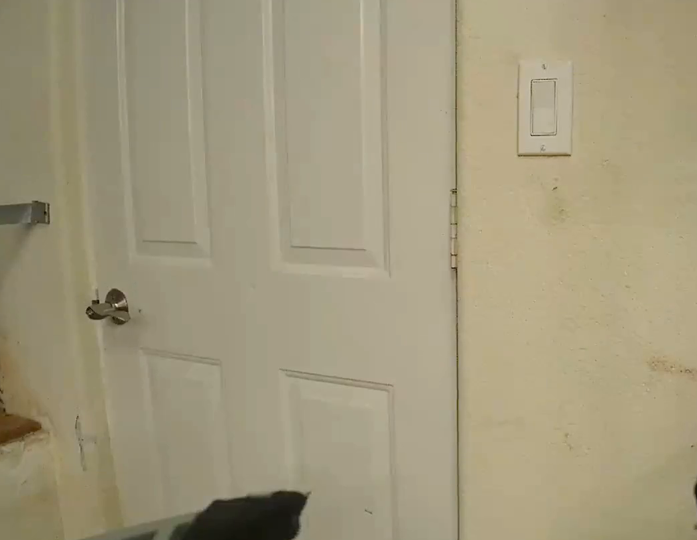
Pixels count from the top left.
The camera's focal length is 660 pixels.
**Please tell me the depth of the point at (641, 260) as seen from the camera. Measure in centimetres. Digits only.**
72.0

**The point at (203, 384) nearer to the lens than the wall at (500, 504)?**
No

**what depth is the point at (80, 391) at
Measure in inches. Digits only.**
55.8

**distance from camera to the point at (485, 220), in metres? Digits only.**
0.838

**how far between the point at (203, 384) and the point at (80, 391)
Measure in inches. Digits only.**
13.6

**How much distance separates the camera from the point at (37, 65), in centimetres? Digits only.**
135.8

